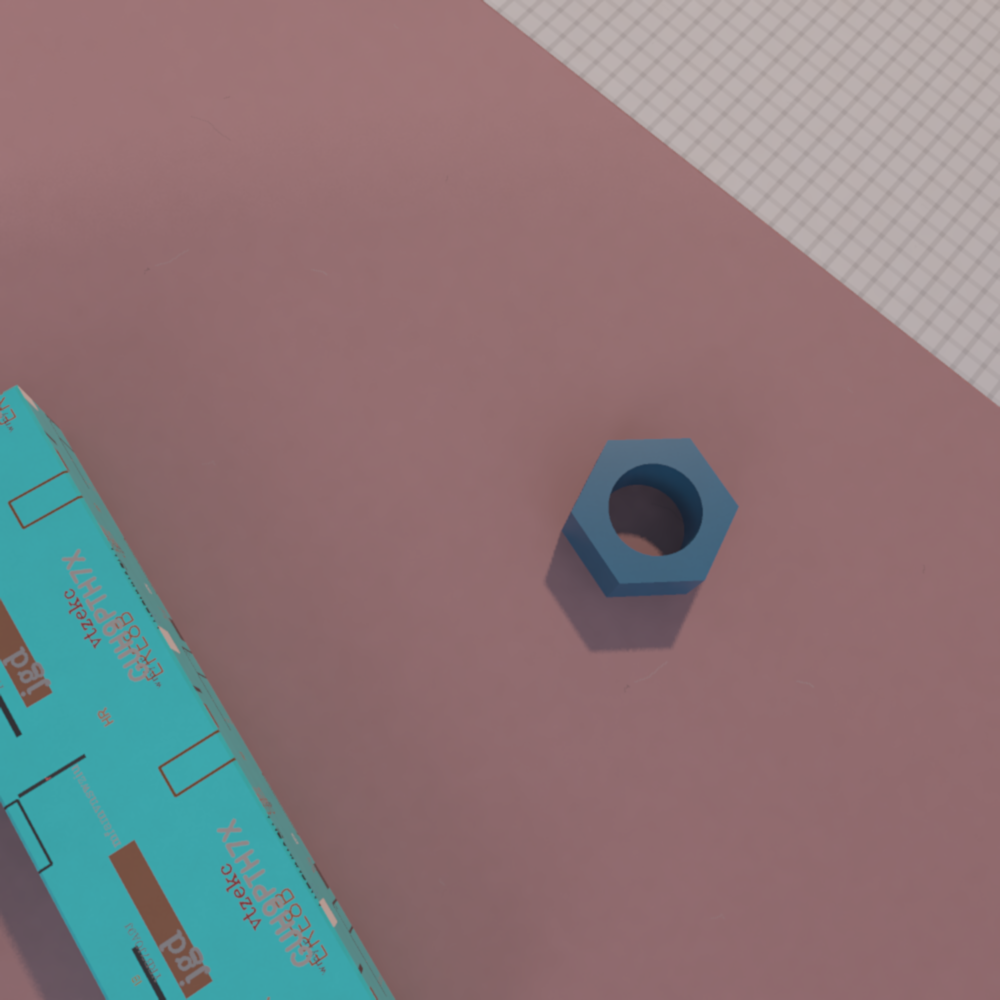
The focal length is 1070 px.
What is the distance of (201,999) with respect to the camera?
0.746 feet

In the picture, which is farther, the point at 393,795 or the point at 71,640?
the point at 393,795

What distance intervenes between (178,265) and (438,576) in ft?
0.387

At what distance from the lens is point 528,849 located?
27.3 cm

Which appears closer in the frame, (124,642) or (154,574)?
(124,642)

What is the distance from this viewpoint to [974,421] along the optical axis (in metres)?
0.314

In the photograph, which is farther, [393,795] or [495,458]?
[495,458]

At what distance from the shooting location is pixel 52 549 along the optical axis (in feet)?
0.821

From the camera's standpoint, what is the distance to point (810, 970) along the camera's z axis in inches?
10.64

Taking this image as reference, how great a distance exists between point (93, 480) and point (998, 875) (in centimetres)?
26.2

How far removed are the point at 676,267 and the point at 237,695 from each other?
17.6 cm

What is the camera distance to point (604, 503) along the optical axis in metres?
0.277

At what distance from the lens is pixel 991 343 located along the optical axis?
138.9 cm

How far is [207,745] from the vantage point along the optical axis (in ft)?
0.791

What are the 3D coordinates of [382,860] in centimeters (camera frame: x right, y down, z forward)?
(-3.0, 9.1, 27.0)

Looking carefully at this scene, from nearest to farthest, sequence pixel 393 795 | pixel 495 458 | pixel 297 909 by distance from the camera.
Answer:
pixel 297 909
pixel 393 795
pixel 495 458

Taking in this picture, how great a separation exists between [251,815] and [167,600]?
0.071 m

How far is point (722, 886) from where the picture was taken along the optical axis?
27.4 cm

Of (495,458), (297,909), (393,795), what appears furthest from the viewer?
(495,458)

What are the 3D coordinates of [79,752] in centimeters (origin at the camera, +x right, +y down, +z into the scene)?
(-9.4, 5.6, 23.9)

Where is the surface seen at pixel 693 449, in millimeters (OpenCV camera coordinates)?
(51, -13, 283)

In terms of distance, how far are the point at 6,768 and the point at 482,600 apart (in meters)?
0.121

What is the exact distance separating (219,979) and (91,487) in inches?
5.03
